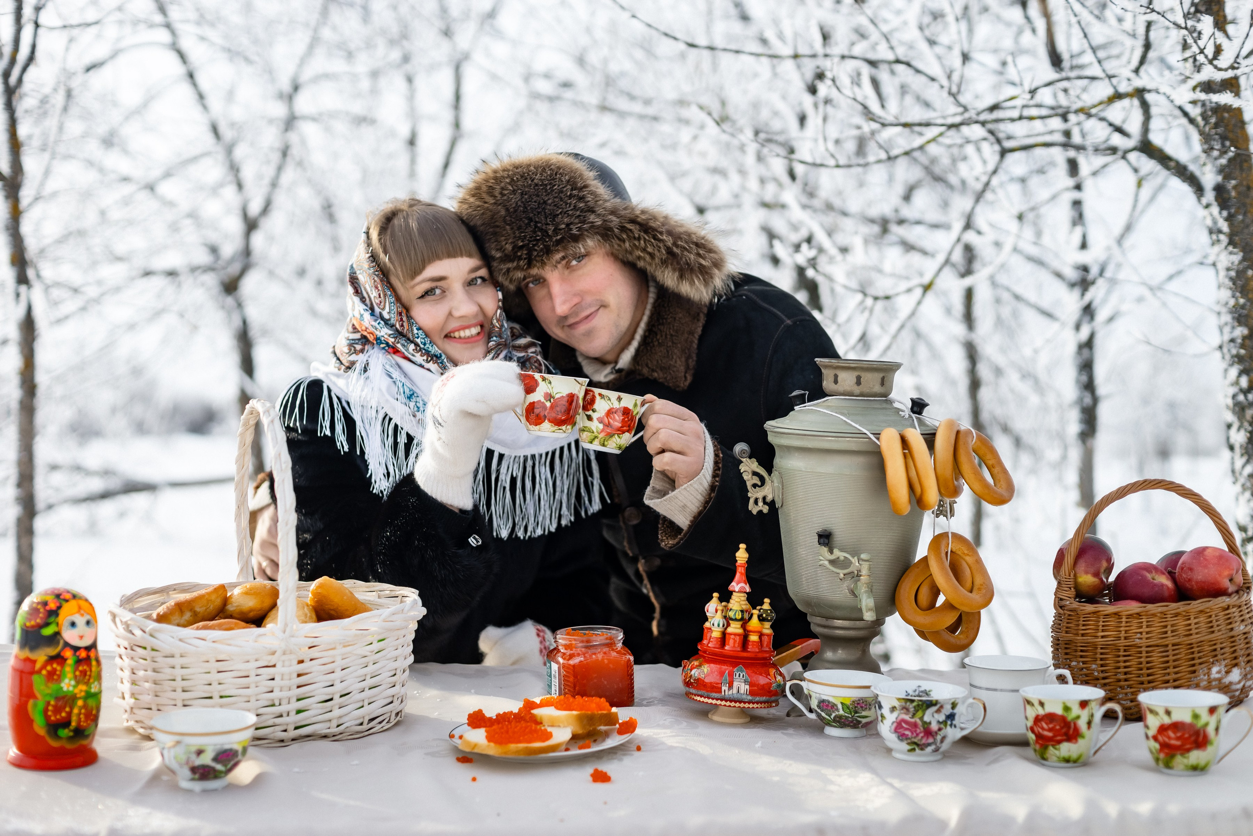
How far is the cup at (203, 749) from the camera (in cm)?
160.4
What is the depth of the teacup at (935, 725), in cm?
176.1
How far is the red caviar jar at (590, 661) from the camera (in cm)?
201.7
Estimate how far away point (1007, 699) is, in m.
1.813
